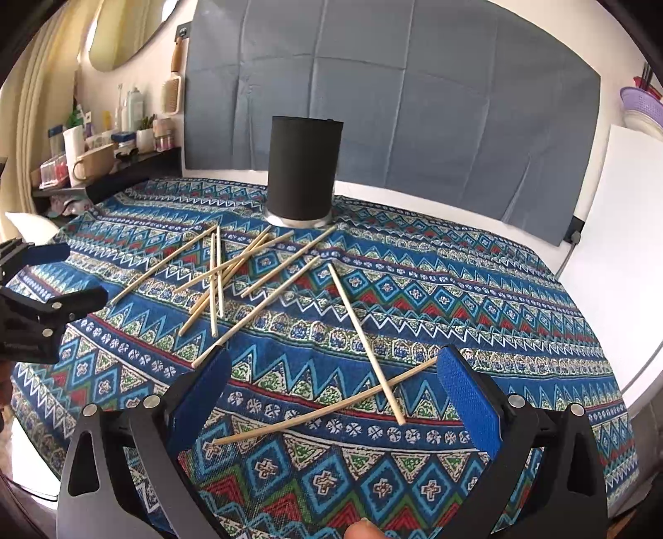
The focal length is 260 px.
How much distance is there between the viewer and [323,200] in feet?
1.24

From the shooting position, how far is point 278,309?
9.28 inches

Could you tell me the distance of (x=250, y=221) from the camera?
37.4 centimetres

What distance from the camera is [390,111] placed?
476 mm

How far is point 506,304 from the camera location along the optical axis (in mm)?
290

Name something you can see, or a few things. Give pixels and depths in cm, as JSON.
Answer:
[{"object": "curved chopstick", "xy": [314, 414], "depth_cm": 15.4}, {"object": "straight chopstick", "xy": [365, 339], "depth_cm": 20.9}]

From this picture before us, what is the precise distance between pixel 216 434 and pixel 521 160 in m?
0.77

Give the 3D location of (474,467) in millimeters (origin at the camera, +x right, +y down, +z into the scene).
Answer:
(107, 141, 125)

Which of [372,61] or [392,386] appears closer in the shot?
[392,386]

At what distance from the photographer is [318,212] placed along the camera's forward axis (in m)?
0.38

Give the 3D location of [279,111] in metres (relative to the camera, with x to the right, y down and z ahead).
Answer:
(-0.122, -0.400, 0.515)

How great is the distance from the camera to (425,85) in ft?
1.39

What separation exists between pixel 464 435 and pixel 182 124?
0.88 m

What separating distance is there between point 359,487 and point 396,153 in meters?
0.61

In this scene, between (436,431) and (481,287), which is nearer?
(436,431)

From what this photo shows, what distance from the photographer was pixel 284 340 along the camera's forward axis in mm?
209

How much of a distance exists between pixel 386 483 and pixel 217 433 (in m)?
0.12

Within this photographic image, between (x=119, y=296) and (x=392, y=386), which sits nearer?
(x=392, y=386)
